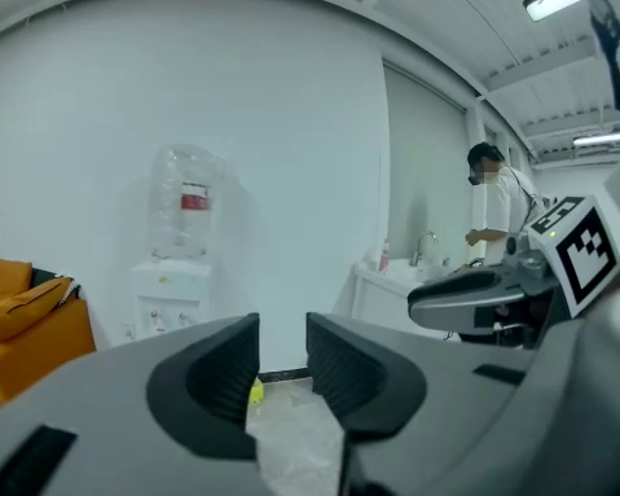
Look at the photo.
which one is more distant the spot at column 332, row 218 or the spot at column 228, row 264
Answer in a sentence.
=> The spot at column 332, row 218 is more distant.
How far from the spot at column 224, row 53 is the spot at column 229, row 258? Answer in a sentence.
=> They're about 119.4 centimetres apart.
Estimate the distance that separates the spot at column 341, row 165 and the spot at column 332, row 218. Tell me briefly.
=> Roughly 32.7 centimetres.
